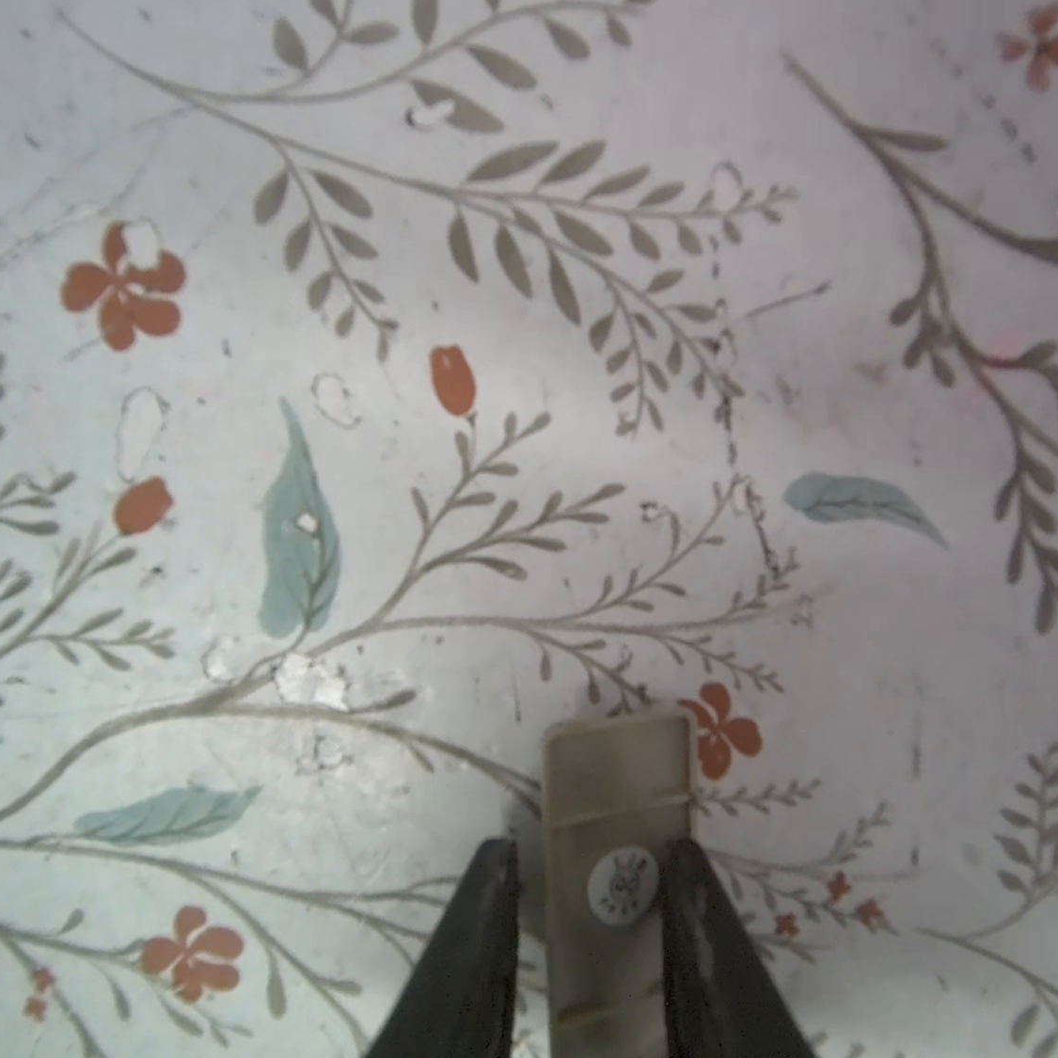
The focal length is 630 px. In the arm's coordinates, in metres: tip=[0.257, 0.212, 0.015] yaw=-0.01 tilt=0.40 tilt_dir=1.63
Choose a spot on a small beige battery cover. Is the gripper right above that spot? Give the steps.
Small beige battery cover: pixel (618, 762)
Spot straight below the gripper: (582, 867)
Gap right in the picture ≈ 0.005 m
Gap up in the picture ≈ 0.015 m
Picture right, in the arm's axes = (cos(yaw), sin(yaw)) = (cos(-0.01), sin(-0.01)) = (1.000, -0.010)
Picture up, in the arm's axes = (-sin(yaw), cos(yaw)) = (0.010, 1.000)
Move = gap right * picture right + gap up * picture up = 0.005 * (1.000, -0.010) + 0.015 * (0.010, 1.000) = (0.005, 0.015) m
Goal = tip + move = (0.257, 0.212) + (0.005, 0.015) = (0.262, 0.227) m
Length of the move = sqrt(0.005^2 + 0.015^2) = 0.016 m
Lined up (within 0.02 m)? 0.016 < 0.02, so yes
